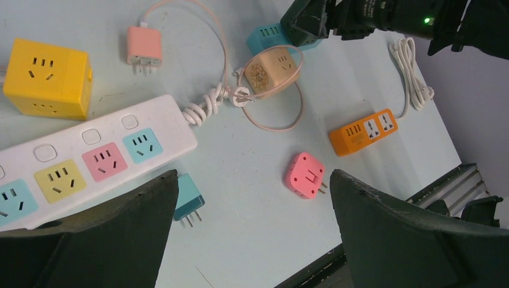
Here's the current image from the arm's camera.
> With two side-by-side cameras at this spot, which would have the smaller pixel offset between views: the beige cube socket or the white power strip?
the beige cube socket
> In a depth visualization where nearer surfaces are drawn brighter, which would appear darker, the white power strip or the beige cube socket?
the beige cube socket
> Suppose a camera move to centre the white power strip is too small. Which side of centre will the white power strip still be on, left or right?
left
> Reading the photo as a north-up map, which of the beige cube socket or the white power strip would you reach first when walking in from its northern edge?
the beige cube socket
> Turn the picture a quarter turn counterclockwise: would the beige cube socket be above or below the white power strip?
above
